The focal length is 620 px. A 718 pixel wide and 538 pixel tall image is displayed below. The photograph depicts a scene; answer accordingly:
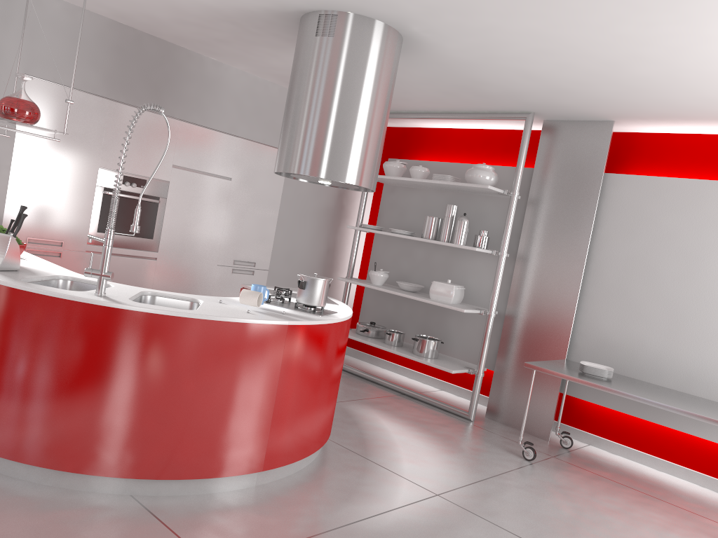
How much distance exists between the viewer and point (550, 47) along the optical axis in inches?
138

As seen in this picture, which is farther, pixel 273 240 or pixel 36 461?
pixel 273 240

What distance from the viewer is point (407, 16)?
11.3ft

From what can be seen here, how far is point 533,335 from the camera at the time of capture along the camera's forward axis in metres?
5.17

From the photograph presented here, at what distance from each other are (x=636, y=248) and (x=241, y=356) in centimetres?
326

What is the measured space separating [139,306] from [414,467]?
2039 mm

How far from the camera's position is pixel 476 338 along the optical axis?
5605mm

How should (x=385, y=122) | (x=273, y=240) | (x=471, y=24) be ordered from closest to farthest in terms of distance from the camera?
(x=471, y=24)
(x=385, y=122)
(x=273, y=240)

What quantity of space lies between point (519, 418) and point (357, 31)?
3.36 metres

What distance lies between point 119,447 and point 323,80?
2.22 metres

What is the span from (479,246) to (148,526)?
3.51 m

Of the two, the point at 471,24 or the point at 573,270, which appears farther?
the point at 573,270

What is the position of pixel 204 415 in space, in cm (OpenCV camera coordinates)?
(-72, 69, 292)

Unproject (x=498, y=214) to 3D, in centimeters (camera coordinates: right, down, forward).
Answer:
(125, -49, 556)

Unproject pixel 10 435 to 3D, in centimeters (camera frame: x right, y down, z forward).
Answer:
(-156, 75, 278)

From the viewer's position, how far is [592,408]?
516cm

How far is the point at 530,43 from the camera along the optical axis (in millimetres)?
3495

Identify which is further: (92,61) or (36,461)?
(92,61)

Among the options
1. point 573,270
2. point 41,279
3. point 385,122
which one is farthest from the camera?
point 573,270

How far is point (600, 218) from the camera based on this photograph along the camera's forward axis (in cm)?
494

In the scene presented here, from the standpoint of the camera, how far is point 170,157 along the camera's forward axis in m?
5.11

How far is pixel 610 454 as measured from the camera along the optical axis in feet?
16.3

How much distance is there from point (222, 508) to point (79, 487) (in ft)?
2.13
